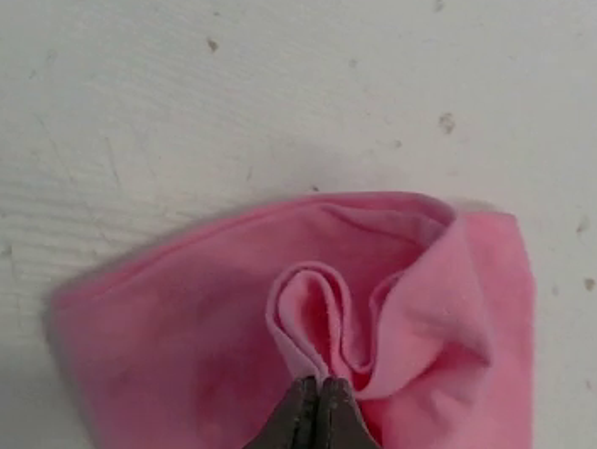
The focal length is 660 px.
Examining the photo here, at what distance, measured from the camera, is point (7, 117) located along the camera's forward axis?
0.190 metres

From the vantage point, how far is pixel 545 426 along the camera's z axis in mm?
277

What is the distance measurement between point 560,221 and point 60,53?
8.38 inches

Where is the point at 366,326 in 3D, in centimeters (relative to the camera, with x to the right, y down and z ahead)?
(2.0, 3.0, 19.3)

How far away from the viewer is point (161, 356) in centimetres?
19.9

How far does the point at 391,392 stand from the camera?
18.8 centimetres

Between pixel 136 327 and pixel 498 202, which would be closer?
pixel 136 327

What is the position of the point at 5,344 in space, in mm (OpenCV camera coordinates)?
(-79, 33, 184)

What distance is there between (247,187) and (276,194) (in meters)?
0.010

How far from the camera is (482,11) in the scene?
275mm

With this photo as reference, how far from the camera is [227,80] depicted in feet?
0.722

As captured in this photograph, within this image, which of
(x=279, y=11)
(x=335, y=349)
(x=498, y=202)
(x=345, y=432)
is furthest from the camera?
(x=498, y=202)

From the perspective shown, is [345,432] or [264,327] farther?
[264,327]

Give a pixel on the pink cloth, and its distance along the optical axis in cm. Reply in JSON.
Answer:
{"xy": [450, 307], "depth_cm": 19.4}

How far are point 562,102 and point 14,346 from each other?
24.3 centimetres

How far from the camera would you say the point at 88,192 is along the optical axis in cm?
19.8

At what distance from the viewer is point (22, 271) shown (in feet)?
0.617
